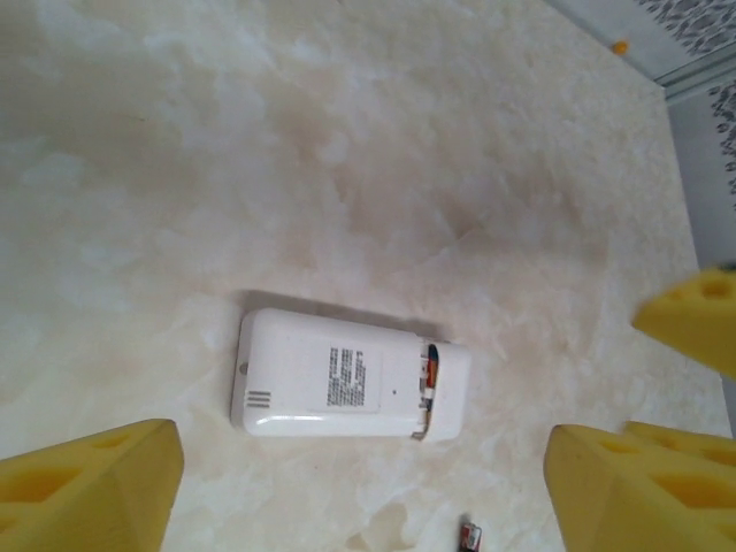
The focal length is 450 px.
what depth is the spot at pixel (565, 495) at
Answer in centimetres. ~8.6 centimetres
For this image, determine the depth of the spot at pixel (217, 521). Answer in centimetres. ~18.0 centimetres
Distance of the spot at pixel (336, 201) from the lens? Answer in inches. ~9.7 inches
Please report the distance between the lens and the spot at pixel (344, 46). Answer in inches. ~10.6 inches
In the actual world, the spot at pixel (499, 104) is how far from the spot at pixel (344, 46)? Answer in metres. ~0.156 metres
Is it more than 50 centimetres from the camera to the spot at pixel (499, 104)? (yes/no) no
